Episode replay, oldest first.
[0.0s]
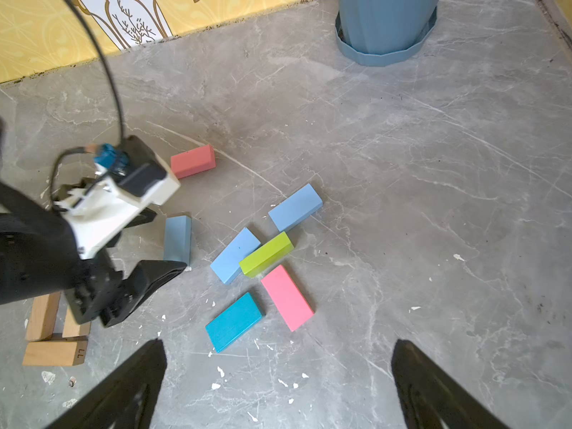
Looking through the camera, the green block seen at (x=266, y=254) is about 26cm away.
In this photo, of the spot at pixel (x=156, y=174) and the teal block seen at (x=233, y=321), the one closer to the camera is the spot at pixel (x=156, y=174).
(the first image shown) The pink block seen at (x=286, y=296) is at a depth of 26cm.
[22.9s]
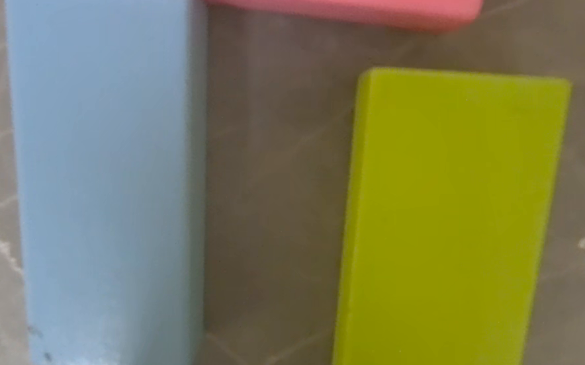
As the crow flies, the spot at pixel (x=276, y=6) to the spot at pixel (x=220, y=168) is 3cm.
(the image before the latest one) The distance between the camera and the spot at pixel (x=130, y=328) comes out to 28cm.
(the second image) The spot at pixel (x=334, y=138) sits 8cm from the camera.
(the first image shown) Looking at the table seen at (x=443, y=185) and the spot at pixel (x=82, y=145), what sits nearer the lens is the table seen at (x=443, y=185).
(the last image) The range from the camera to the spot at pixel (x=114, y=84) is 7cm.
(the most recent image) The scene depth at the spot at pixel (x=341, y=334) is 8cm.
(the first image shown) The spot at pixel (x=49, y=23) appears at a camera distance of 44cm.
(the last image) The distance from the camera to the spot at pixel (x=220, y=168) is 8cm.
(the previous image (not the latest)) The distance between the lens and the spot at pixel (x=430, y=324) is 25cm.
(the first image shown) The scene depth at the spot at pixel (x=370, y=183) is 30cm.
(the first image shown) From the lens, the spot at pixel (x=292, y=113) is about 35cm away.
